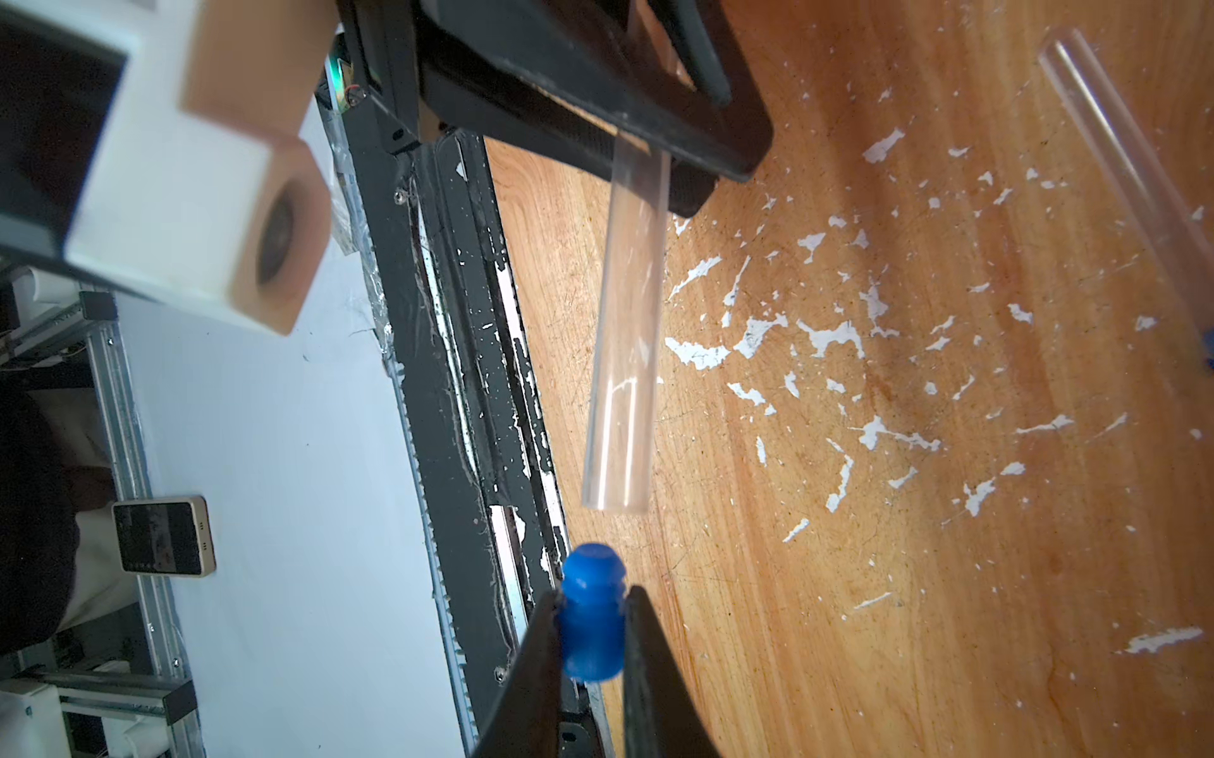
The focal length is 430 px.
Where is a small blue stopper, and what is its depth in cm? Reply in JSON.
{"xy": [592, 588], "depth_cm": 8.5}
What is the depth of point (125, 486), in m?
0.496
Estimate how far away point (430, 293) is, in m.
0.329
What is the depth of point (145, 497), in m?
0.479
